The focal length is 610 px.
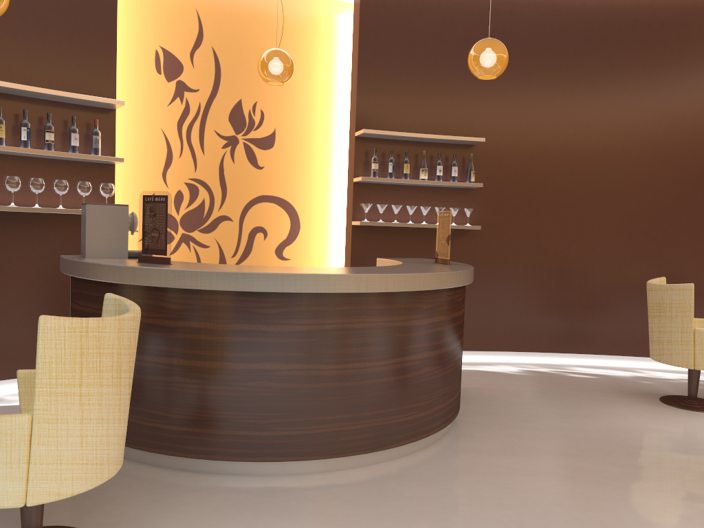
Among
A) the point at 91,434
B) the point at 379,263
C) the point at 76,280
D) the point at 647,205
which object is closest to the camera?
the point at 91,434

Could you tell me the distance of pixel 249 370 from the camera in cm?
320

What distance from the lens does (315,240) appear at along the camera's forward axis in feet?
21.9

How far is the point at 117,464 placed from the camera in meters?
2.38

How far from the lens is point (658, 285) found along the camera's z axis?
16.0ft

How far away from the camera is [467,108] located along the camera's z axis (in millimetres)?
6225

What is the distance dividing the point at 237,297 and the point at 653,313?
140 inches

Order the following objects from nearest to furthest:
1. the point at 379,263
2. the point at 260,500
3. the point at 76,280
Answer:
the point at 260,500 < the point at 76,280 < the point at 379,263

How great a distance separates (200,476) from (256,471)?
0.30 m

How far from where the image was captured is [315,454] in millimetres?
3285

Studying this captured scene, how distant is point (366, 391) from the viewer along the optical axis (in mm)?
3379

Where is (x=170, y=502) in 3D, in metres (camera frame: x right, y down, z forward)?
(-0.87, 1.14, 2.92)

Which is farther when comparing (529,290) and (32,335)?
(529,290)

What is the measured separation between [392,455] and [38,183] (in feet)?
10.6

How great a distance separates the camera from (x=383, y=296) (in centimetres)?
339

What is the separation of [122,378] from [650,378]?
5.22m

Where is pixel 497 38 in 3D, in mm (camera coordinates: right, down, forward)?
(1483, -2304, 6220)

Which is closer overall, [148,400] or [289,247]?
[148,400]

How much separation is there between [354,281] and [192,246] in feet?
10.8

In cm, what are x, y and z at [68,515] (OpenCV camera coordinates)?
(-128, 114, 275)

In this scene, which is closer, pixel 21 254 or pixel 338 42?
pixel 21 254

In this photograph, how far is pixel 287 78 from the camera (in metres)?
4.95

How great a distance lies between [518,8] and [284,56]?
2.78 meters
